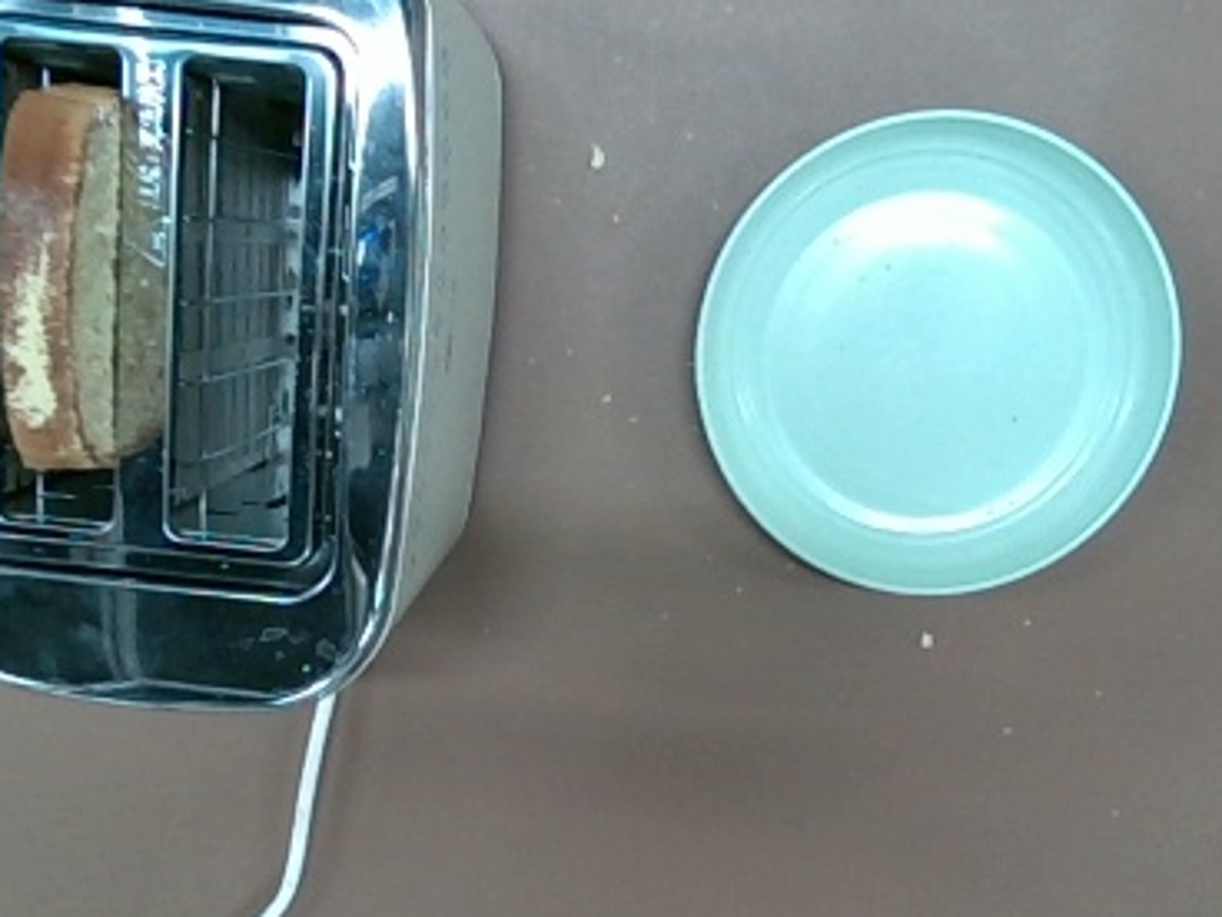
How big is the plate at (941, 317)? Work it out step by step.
True span ≈ 19.8 cm
Opposite edges: (765, 526), (1110, 181)
Span in the image = sqrt((1110 - 765)^2 + (526 - 181)^2) = 488 px
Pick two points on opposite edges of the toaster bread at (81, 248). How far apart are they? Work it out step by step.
True span ≈ 9.9 cm
Opposite edges: (81, 88), (81, 466)
Span in the image = 466 - 88 = 378 px
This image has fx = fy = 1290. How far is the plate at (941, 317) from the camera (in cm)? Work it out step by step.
Depth = focal length * true span / span in the image = 1290 * 19.8 / 488 = 52.3 cm
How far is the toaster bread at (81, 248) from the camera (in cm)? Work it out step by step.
Depth = focal length * true span / span in the image = 1290 * 9.9 / 378 = 33.8 cm
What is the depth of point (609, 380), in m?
0.556
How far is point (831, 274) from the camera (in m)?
0.537
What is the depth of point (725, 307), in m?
0.532
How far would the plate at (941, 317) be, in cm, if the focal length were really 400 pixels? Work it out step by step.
Depth = focal length * true span / span in the image = 400 * 19.8 / 488 = 16.2 cm
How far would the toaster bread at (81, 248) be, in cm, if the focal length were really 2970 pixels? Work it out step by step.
Depth = focal length * true span / span in the image = 2970 * 9.9 / 378 = 77.8 cm
